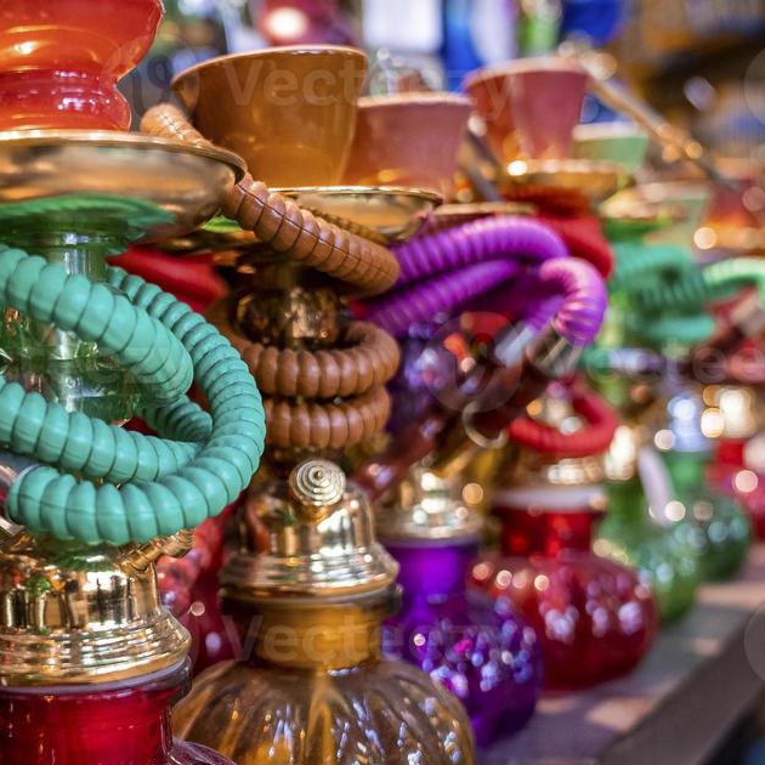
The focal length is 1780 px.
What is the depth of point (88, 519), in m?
0.470
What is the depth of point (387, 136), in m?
0.675
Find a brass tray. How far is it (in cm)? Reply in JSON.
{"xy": [45, 186], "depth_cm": 45.9}
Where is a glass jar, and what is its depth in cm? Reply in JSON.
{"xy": [336, 732], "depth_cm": 61.6}
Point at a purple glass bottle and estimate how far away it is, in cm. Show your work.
Location: (454, 613)
Opposite edges: (404, 477), (504, 735)
Size in the image = √((504 − 404)² + (735 − 477)²) = 277 px
Real size ≈ 11.5 cm
Depth = focal length × real size ÷ size in the image = 1780 × 11.5 ÷ 277 = 73.9 cm
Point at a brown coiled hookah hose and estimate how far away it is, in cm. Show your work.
Location: (309, 370)
Opposite edges: (176, 107), (358, 442)
Size in the image = √((358 − 176)² + (442 − 107)²) = 381 px
Real size ≈ 12.9 cm
Depth = focal length × real size ÷ size in the image = 1780 × 12.9 ÷ 381 = 60.3 cm
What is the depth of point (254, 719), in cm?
62.1
